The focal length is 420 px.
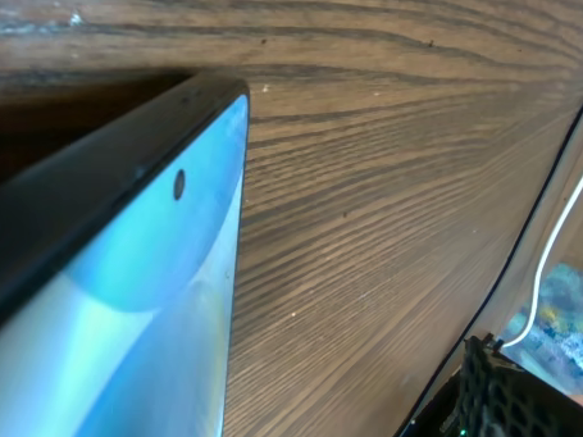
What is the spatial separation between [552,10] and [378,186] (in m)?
0.127

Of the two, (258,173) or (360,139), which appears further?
(360,139)

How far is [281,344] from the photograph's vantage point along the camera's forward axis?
0.139 m

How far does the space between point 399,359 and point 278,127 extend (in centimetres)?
20.1

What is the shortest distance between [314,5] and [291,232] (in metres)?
0.057

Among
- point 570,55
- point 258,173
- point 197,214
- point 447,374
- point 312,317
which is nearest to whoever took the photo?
point 197,214

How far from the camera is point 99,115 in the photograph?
6.6cm

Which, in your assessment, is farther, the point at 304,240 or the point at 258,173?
the point at 304,240

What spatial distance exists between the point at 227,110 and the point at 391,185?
88 millimetres

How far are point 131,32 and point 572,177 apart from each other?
472mm

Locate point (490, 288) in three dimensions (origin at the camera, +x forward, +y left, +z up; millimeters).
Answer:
(365, -180, -64)

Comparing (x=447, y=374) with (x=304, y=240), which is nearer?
(x=304, y=240)

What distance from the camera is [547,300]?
2.724ft

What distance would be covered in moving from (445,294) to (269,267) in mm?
181

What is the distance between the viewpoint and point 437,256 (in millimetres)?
216

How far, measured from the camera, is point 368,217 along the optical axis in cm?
14.2

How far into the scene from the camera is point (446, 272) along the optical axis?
0.240 metres

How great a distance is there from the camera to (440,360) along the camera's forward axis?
0.343m

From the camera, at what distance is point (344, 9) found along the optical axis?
9.1 centimetres

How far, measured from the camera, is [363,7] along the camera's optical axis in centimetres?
9.5

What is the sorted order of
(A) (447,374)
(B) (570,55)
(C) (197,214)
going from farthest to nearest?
(A) (447,374) > (B) (570,55) > (C) (197,214)

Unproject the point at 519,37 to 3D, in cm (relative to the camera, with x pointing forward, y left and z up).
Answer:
(16.5, -9.5, 7.5)

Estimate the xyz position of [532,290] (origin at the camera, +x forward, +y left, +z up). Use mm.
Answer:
(506, -305, -91)
